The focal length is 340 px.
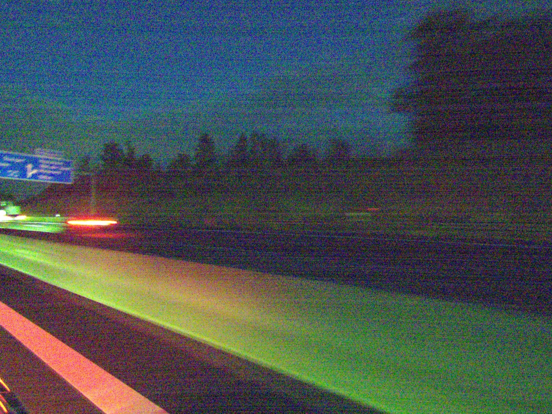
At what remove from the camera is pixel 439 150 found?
32.6 metres

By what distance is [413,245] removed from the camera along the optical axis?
14197 millimetres

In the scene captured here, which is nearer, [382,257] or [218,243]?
[382,257]

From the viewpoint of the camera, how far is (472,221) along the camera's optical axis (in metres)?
21.6

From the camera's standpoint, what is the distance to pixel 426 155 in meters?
31.9

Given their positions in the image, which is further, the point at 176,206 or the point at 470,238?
the point at 176,206

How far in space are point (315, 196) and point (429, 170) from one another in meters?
9.72

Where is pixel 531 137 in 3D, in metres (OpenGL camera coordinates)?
(20.74, 5.48, -28.74)

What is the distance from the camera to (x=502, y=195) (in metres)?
22.7

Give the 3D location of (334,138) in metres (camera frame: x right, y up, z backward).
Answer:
(8.57, 9.81, -51.40)

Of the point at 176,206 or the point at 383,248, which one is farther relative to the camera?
the point at 176,206

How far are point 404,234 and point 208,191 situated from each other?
2748cm

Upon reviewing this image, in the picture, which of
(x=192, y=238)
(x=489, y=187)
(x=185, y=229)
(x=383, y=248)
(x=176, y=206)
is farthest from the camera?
(x=176, y=206)

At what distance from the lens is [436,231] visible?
2181cm

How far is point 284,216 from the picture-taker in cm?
3074

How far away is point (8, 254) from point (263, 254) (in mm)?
7481

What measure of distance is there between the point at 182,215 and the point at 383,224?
84.5ft

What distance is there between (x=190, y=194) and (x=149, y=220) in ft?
26.7

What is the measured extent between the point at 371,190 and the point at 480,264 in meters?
20.0

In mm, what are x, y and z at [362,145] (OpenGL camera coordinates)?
(14806, 10238, -59839)

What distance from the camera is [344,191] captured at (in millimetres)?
30912

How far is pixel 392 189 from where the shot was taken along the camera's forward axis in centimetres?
2823

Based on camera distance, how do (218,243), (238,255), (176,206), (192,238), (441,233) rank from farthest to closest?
(176,206), (441,233), (192,238), (218,243), (238,255)
